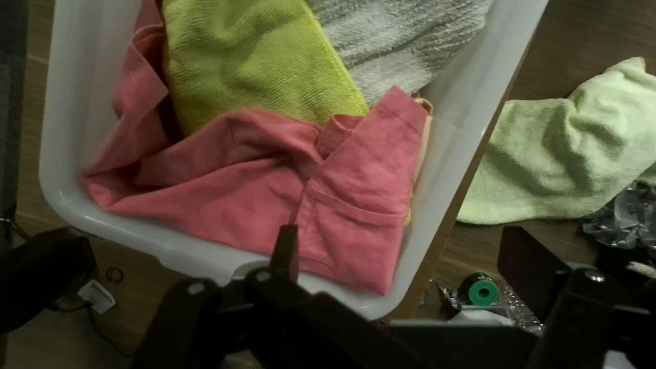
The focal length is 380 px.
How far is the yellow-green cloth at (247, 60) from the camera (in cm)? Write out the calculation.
Actual size ≈ 11.5 cm
Endpoints: (164, 68), (336, 53)
Size in the image = √((336 − 164)² + (68 − 53)²) = 173 px
Distance = focal length × actual size / size in the image = 380 × 11.5 / 173 = 25.3 cm
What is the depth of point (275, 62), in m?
0.241
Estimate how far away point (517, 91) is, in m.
0.555
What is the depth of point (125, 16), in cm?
26.6
